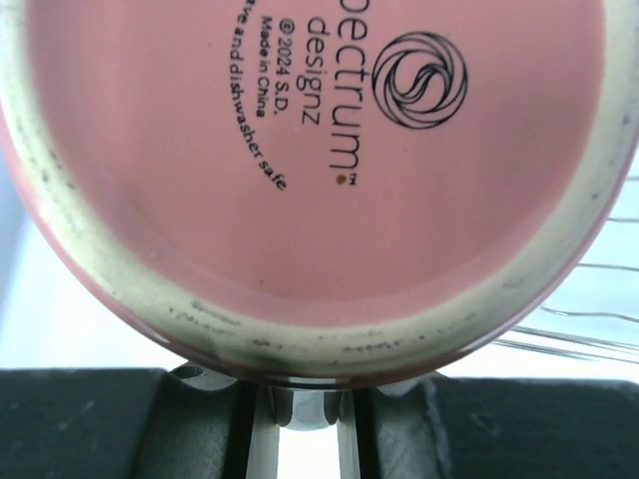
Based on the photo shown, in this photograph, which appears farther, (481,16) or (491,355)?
(491,355)

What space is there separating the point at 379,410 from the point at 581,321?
335 millimetres

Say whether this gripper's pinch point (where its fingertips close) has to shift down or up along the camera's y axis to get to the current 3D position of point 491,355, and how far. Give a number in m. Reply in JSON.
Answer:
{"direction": "down", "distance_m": 0.072}

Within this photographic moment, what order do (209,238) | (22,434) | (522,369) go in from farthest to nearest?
(522,369)
(209,238)
(22,434)

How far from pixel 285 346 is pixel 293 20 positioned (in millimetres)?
56

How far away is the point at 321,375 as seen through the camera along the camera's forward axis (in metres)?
0.062

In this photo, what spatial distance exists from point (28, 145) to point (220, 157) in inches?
1.23

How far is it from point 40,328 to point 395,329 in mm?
650

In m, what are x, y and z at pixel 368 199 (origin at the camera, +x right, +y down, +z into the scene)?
(0.008, -0.007, 0.067)

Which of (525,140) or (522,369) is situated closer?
(525,140)

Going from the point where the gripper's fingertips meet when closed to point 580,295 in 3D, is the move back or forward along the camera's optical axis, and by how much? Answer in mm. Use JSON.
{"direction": "forward", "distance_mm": 153}

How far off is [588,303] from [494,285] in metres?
0.296

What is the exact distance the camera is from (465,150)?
68mm

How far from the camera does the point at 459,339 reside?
0.213 feet

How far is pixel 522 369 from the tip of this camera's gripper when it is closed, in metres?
0.242

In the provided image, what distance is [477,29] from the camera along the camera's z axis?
6.9 centimetres

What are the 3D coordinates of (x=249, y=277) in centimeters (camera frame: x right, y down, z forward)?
(-1.2, 0.6, 6.5)

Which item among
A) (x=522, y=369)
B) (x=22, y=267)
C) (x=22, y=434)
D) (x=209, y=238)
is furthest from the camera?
(x=22, y=267)

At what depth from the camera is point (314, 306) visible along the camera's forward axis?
0.209 ft

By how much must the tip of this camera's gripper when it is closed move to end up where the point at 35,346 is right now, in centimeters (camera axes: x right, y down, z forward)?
(-40.0, 12.8, 40.1)

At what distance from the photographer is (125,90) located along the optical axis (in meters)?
0.067

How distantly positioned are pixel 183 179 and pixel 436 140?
0.044 meters

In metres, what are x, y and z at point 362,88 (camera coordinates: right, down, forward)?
(0.008, -0.027, 0.069)

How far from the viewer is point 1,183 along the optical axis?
65.6cm

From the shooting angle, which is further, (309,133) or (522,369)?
(522,369)

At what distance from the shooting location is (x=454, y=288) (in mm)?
66

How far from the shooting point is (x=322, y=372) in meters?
0.062
